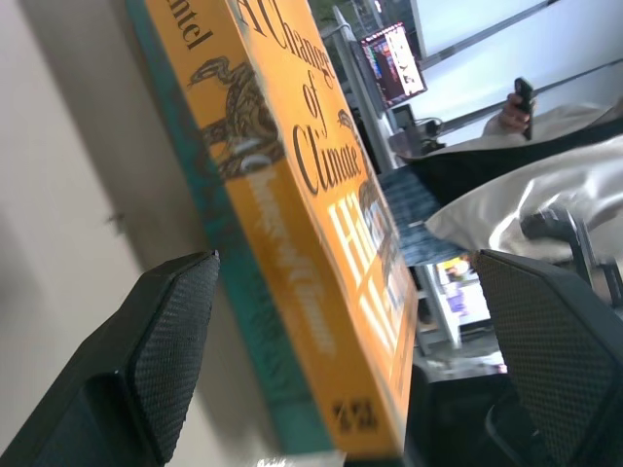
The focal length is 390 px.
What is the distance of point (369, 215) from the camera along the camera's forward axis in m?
0.217

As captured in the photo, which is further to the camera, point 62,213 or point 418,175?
point 418,175

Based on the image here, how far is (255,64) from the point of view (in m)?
0.133

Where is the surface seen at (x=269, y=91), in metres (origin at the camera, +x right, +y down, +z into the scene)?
(-0.015, -0.051, 0.136)

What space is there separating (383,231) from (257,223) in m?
0.118

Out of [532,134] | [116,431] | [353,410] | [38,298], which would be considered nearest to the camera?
[116,431]

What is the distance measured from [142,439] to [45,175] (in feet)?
0.300

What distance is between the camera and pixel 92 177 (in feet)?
0.437

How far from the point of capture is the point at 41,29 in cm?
13.5

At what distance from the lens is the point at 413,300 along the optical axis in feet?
0.853

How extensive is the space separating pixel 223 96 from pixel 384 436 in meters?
0.139

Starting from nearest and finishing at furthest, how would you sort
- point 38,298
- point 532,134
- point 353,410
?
point 38,298
point 353,410
point 532,134

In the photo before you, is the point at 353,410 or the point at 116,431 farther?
the point at 353,410

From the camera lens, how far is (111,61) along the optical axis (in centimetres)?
16.2

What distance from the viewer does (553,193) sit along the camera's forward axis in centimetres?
86.6

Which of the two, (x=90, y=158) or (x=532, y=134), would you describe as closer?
(x=90, y=158)

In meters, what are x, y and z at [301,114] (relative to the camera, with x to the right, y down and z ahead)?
(-0.004, -0.050, 0.161)

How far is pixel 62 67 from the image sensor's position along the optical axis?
5.44 inches

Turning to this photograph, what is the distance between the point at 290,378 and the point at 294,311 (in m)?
0.043

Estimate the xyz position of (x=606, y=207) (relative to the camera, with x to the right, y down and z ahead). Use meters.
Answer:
(0.670, -0.061, 0.865)

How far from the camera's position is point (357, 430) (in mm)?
148

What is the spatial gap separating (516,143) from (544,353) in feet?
3.342

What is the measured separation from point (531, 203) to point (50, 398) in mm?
981
